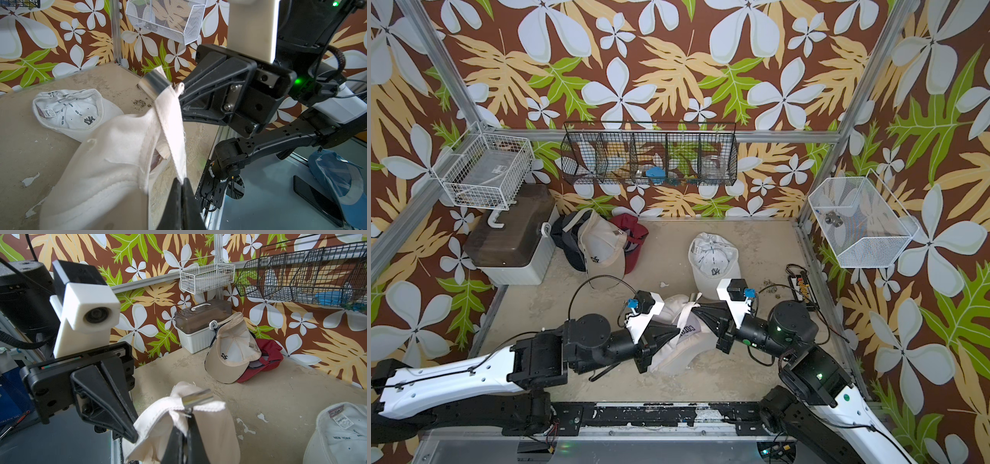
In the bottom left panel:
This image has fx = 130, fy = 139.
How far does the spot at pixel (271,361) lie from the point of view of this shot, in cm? 47.8
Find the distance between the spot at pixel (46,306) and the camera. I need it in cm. 14.6
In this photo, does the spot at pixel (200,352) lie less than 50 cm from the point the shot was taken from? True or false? False.
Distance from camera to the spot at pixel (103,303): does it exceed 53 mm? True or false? True.
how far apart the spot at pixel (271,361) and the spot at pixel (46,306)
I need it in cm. 59.6
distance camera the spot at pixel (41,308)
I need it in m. 0.145
